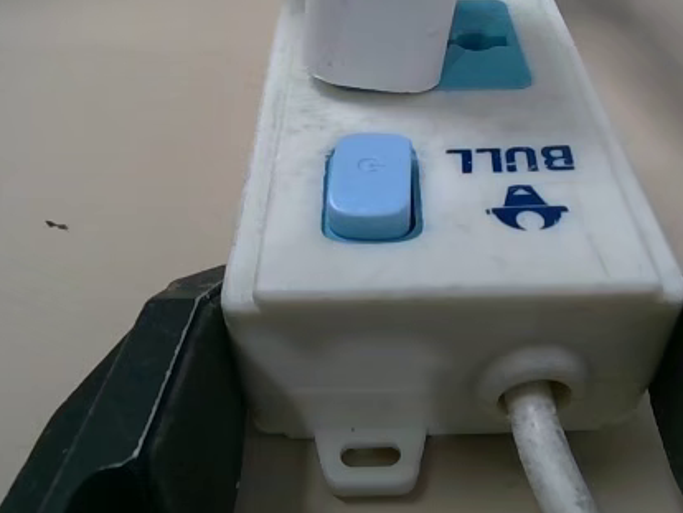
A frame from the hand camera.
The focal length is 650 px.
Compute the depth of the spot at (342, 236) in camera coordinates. 0.082 m
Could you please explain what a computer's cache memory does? Cache memory keeps frequently used data close to the processor so it can be accessed quickly.
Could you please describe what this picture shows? The picture shows a close-up of a white BULL power strip with a blue button and a white cable, sitting between dark gripper fingers over a pale surface.
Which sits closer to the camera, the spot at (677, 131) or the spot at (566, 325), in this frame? the spot at (566, 325)
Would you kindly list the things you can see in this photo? I can see a white power strip with a blue button, a white plug, a white cable, and dark gripper fingers on a beige surface.
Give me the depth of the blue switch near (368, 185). 0.084 m
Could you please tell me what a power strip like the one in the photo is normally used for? Supplying power to plugged-in devices
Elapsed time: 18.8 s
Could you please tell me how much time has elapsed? The elapsed time is 18.8 seconds.
